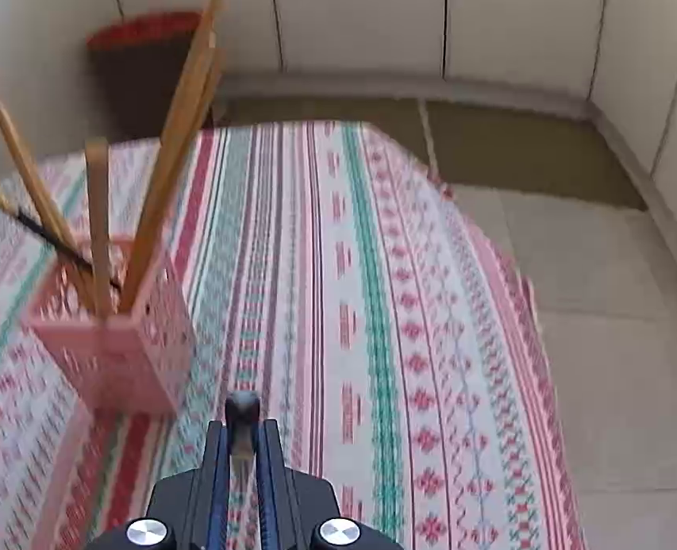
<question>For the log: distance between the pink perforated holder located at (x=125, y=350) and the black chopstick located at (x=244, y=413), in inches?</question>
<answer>5.9 inches.</answer>
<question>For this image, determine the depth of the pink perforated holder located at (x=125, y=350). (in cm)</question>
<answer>24.7 centimeters.</answer>
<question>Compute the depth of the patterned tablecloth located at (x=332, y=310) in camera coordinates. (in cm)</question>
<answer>37.8 centimeters.</answer>
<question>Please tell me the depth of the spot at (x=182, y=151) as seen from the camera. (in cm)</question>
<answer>24.3 centimeters.</answer>
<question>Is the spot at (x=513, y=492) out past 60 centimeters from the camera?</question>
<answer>Nope.</answer>
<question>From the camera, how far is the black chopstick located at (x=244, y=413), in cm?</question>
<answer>12.8 centimeters.</answer>
